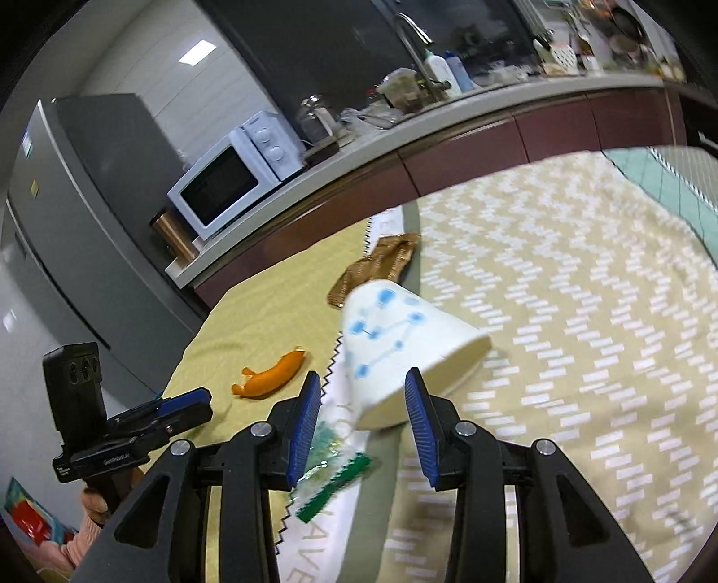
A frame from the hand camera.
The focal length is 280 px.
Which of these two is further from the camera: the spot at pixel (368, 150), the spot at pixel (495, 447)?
spot at pixel (368, 150)
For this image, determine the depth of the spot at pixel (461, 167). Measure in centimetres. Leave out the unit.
58.6
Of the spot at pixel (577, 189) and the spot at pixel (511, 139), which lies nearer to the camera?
spot at pixel (577, 189)
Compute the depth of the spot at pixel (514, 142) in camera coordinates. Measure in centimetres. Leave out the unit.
53.7
